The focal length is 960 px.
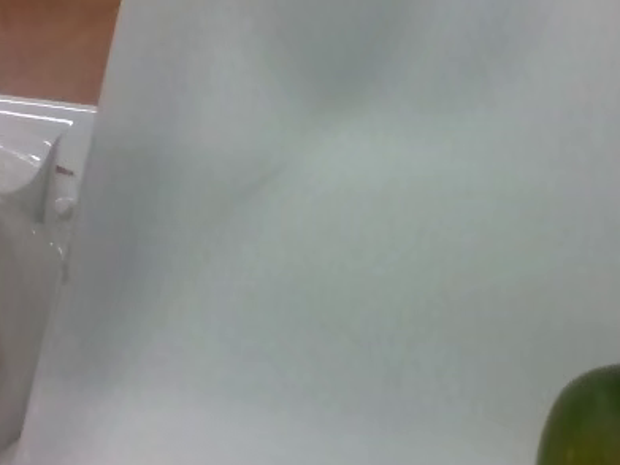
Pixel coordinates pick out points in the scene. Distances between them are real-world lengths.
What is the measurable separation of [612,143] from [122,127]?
0.125m

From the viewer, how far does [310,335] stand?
0.236m

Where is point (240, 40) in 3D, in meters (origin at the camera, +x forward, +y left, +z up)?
(0.256, 0.018, 0.050)

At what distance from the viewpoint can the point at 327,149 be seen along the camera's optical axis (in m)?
0.246

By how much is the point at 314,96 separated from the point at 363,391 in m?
0.077

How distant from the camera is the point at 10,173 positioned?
85.6 centimetres

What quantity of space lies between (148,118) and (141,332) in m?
0.056

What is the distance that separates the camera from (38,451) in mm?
239

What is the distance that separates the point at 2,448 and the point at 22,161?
259mm

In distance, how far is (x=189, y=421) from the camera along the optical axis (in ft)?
0.771

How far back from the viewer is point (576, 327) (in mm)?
227

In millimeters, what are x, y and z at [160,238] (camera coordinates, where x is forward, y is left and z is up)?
(247, 38, -2)

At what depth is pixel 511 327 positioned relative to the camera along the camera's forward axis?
0.753ft

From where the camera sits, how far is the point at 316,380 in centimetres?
23.3

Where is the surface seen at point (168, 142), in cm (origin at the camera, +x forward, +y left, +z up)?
(25.3, 3.6, 2.3)

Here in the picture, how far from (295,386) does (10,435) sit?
56.2 cm

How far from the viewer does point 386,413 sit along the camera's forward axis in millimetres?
229
